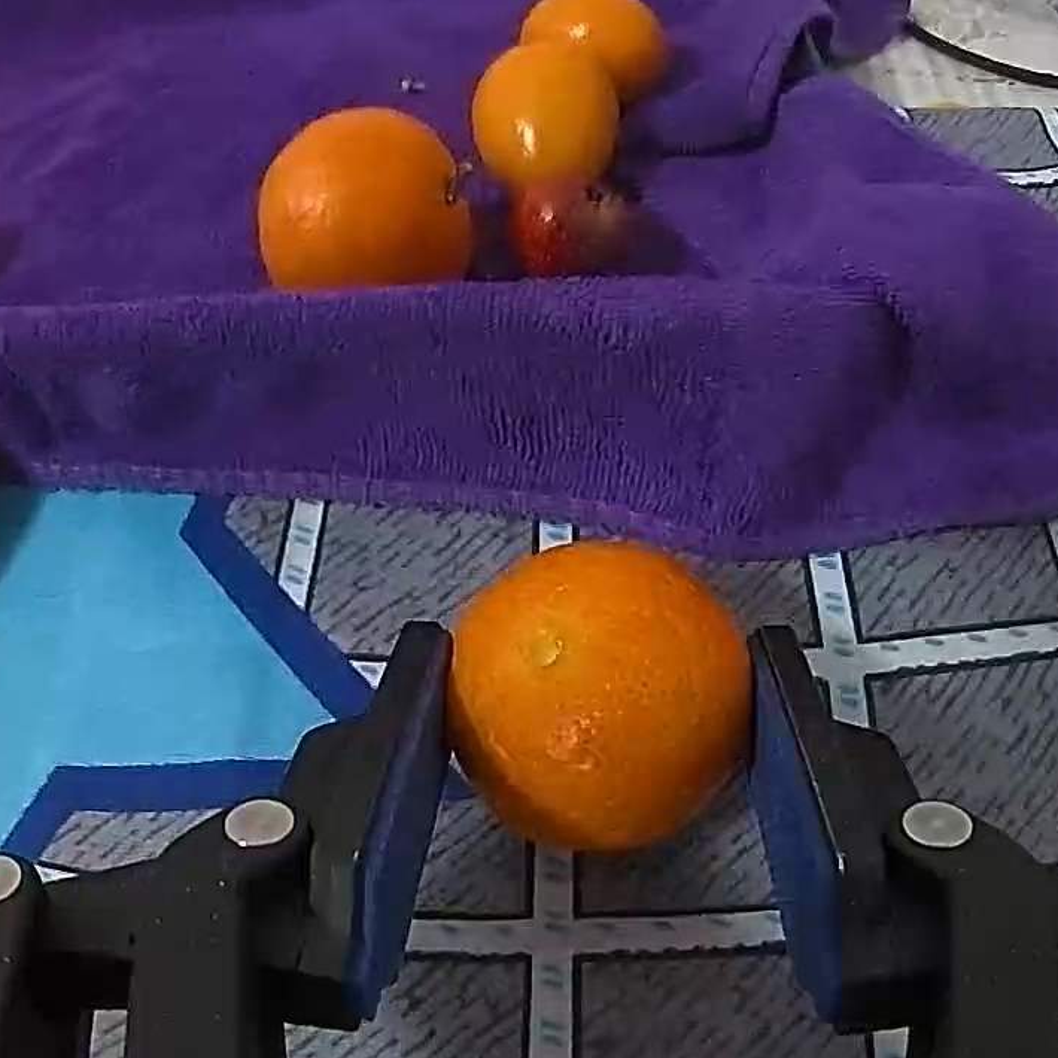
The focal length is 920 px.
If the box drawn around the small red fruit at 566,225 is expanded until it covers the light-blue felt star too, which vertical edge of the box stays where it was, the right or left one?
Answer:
right
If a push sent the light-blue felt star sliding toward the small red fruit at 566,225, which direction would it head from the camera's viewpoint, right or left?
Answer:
right
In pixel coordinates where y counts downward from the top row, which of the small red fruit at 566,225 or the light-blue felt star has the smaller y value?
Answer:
the small red fruit
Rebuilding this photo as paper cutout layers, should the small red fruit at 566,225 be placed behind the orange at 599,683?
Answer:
yes
